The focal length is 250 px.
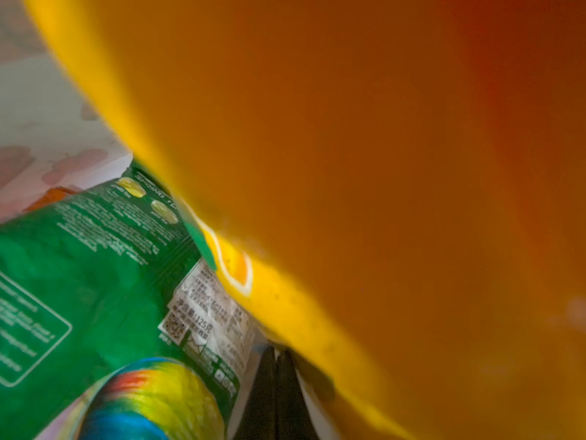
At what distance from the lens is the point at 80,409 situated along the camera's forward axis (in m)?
0.060

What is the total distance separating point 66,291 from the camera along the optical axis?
6.8 cm

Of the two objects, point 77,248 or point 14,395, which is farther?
point 77,248

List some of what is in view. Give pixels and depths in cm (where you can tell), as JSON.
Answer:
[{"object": "dark green packet", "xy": [74, 267], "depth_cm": 7.3}, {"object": "rainbow-coloured packet", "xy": [154, 403]}, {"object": "orange packet", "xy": [397, 191]}]

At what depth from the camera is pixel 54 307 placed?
0.064 m

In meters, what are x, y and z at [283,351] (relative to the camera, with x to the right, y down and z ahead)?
(-0.004, 0.041, 0.082)

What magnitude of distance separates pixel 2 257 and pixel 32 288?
0.012m

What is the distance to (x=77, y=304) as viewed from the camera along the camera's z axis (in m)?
0.068

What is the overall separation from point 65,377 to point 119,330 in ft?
0.048

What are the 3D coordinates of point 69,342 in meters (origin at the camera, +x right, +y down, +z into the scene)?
(-0.061, 0.031, 0.063)

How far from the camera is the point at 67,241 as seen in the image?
7.8cm

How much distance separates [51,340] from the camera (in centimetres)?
6.2

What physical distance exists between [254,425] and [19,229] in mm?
89

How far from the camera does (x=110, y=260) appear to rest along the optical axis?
8.1 centimetres

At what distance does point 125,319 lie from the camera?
0.074m

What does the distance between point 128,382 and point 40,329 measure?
1.05 inches
